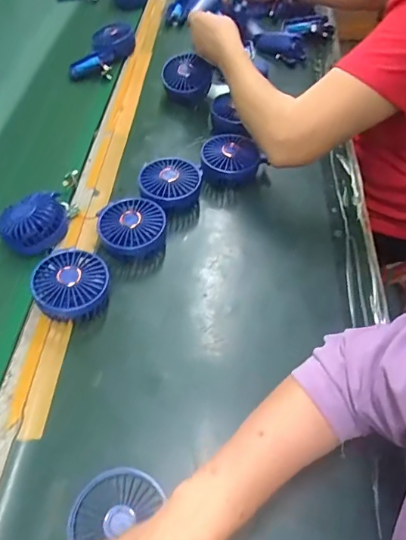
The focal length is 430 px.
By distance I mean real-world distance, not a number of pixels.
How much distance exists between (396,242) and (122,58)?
62.8 cm

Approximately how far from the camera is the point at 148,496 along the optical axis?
1.340ft

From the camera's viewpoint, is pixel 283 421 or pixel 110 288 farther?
pixel 110 288

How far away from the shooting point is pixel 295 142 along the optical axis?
53.8 centimetres

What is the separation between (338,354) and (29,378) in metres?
0.325

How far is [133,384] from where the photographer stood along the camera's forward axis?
485 millimetres

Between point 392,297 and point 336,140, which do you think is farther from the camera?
point 392,297

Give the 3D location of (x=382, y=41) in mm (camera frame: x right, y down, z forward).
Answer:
(198, -253, 478)

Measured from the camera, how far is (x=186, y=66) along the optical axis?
0.745 meters

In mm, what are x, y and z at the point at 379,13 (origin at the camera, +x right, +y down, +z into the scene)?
(350, -509, 858)

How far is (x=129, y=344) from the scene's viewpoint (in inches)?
20.02

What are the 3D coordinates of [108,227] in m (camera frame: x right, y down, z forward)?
(-0.120, -0.054, 0.555)

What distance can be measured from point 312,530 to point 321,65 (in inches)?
30.75

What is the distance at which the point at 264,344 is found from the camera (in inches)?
19.97

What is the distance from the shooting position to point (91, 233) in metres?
0.589

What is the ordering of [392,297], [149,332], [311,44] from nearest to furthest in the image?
[149,332], [311,44], [392,297]

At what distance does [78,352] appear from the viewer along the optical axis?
0.495 m

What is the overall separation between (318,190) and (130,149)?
314mm

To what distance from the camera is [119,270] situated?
0.561 meters

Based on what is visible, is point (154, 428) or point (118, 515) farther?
point (154, 428)

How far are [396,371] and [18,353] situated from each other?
393 millimetres

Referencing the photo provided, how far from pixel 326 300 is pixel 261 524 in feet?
0.854

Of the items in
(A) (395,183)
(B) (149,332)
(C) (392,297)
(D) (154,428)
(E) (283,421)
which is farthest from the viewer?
(C) (392,297)
